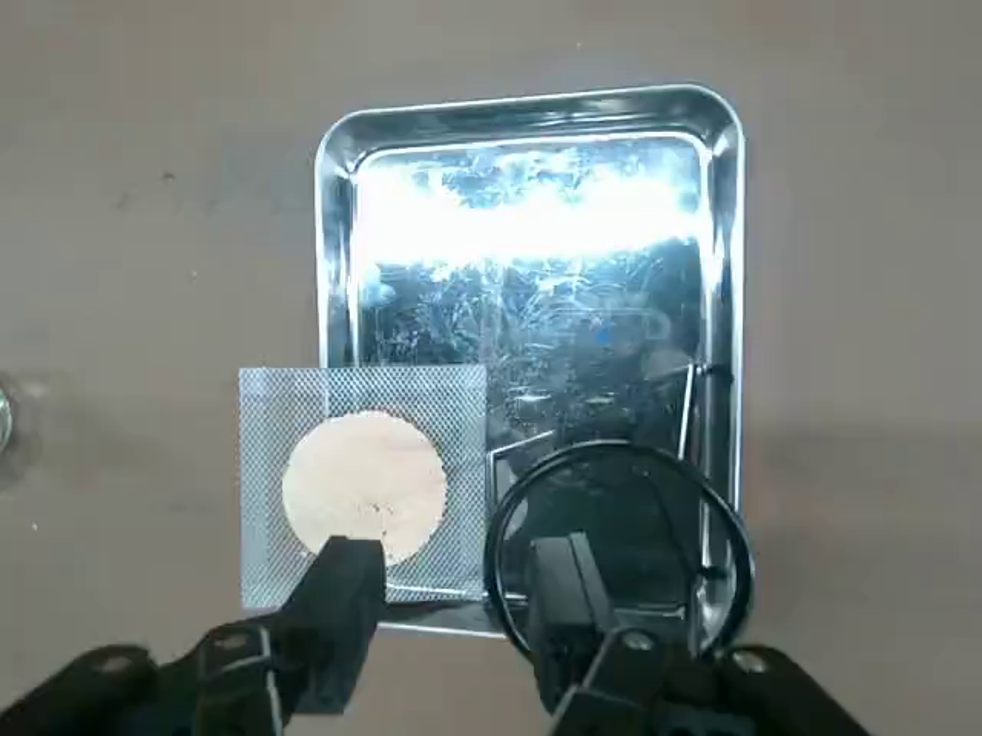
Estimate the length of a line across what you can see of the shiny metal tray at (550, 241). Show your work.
Physical size ~ 20.3 cm
Edge pixels: (319, 302), (741, 295)
Apparent size = sqrt((741 - 319)**2 + (302 - 295)**2) = 422 px
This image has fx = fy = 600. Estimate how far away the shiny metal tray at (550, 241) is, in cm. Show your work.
Distance = focal length * physical size / apparent size = 600 * 20.3 / 422 = 28.9 cm
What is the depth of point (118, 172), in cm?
34.2
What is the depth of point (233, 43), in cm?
32.2
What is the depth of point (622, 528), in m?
0.301
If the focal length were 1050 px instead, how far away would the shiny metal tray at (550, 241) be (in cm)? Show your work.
Distance = focal length * physical size / apparent size = 1050 * 20.3 / 422 = 50.5 cm
